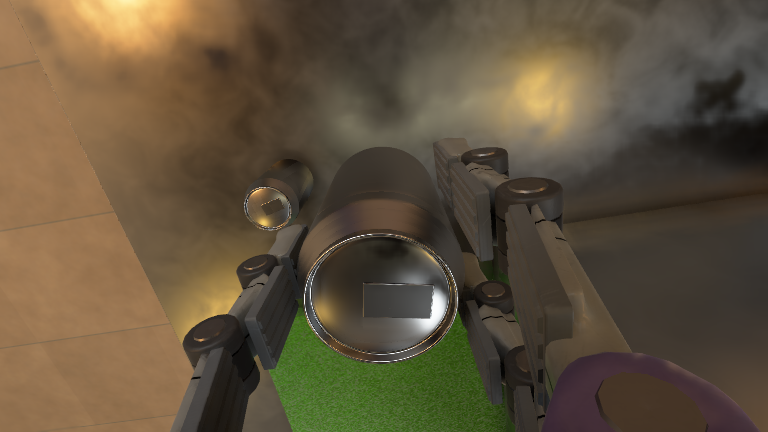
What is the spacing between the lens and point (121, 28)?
439mm

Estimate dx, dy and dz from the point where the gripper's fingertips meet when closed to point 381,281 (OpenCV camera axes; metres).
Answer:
(0.002, 0.007, -0.026)

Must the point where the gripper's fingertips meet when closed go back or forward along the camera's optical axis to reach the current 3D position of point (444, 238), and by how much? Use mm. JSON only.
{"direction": "back", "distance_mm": 23}

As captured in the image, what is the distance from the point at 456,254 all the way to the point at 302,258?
0.180ft

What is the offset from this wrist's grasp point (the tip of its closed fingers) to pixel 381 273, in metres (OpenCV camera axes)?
(0.002, 0.004, -0.027)

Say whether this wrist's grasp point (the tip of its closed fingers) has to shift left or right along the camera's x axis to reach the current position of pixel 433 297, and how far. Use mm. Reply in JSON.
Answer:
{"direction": "right", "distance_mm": 20}

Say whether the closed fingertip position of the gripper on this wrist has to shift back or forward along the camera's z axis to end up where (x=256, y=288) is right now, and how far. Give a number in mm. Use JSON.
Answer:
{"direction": "back", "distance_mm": 30}

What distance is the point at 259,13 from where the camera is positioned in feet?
1.420

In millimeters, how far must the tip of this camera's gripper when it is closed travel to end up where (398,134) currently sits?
365

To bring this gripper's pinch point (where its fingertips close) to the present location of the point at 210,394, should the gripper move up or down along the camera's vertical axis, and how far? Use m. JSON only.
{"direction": "down", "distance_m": 0.025}

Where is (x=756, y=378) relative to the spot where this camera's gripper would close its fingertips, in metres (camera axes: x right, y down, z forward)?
(0.283, 0.107, 0.122)

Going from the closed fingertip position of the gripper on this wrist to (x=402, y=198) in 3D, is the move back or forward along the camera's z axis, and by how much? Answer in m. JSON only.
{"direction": "back", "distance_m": 0.019}

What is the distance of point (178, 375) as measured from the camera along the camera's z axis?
1.881m

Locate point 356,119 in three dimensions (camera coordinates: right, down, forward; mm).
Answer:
(-37, -130, 481)

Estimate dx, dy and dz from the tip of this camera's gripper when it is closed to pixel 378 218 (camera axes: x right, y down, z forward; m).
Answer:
(0.001, -0.014, -0.029)

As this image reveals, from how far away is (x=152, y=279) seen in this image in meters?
0.578

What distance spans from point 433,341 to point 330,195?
0.072 metres

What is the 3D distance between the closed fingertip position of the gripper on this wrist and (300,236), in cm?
3.3

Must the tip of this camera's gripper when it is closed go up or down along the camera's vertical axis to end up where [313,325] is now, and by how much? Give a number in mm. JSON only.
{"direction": "down", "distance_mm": 23}

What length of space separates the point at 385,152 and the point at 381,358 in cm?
10.6
